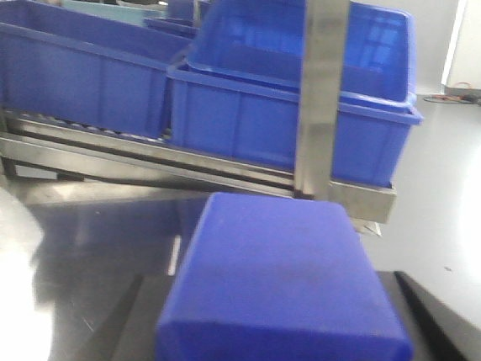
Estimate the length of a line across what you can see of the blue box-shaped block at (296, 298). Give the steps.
Physical span: about 4.1 cm
Edges: (167, 298), (387, 298)
Span in the image = 387 - 167 = 220 px
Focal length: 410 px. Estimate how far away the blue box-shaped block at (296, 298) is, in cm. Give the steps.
Distance = focal length * physical span / span in the image = 410 * 4.1 / 220 = 7.6 cm
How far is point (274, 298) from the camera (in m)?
0.077
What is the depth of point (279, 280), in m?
0.083
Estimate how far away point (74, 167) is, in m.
0.800
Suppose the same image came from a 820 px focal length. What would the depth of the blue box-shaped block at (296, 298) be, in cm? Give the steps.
Distance = focal length * physical span / span in the image = 820 * 4.1 / 220 = 15.3 cm
